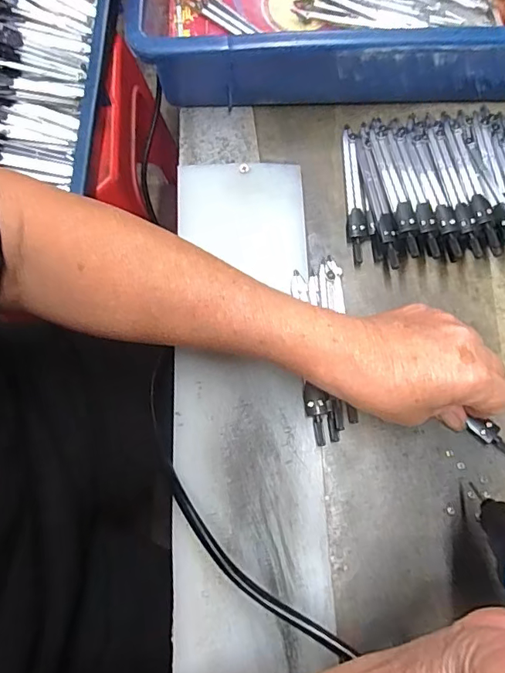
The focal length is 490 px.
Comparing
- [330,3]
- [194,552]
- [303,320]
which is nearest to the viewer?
[303,320]

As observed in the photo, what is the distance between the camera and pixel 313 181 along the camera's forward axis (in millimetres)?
370

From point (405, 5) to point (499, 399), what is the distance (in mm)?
324

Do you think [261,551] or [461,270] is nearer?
[261,551]

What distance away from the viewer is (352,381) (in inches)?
10.53

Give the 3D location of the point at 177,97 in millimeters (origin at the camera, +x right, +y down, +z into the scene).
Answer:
(-58, -185, 369)

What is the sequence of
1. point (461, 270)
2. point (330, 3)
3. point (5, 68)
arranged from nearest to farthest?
point (461, 270), point (330, 3), point (5, 68)

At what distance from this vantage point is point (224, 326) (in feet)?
0.87

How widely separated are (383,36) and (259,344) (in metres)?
0.22

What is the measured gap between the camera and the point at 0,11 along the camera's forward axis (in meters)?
0.50

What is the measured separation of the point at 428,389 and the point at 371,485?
8.6 cm

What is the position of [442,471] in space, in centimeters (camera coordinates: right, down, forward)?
(12.2, 8.6, 31.8)

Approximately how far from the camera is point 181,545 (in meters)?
0.30

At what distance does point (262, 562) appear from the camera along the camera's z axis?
11.75 inches

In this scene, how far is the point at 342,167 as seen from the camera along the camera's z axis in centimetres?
37.1

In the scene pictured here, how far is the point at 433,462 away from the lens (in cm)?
32.0

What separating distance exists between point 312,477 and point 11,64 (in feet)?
1.66

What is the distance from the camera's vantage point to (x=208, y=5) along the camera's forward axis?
39.6cm

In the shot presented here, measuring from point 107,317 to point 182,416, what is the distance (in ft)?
0.29

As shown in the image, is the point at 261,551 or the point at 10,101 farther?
the point at 10,101

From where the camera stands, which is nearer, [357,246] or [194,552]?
[194,552]

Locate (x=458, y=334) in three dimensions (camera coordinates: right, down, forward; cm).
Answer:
(11.4, -0.1, 27.0)

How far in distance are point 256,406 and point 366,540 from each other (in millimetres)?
105
